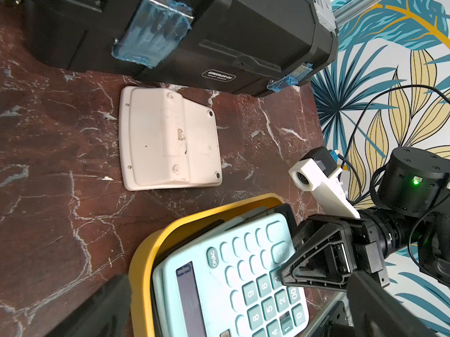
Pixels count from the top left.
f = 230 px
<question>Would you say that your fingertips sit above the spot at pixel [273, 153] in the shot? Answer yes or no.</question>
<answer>No.</answer>
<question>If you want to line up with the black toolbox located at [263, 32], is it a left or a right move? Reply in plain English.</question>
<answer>I'd say right.</answer>
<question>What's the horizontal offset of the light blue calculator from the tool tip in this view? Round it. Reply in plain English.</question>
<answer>Looks like 0.01 m left.</answer>
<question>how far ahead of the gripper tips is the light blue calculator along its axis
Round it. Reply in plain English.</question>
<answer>About 0.07 m.</answer>
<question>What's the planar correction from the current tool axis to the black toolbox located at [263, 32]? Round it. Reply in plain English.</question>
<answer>The gripper should go 0.03 m right and 0.09 m up.</answer>
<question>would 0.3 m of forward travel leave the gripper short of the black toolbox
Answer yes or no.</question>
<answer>no</answer>
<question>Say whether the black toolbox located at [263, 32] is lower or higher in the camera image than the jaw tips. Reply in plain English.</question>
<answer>The black toolbox located at [263, 32] is higher in the camera image.</answer>
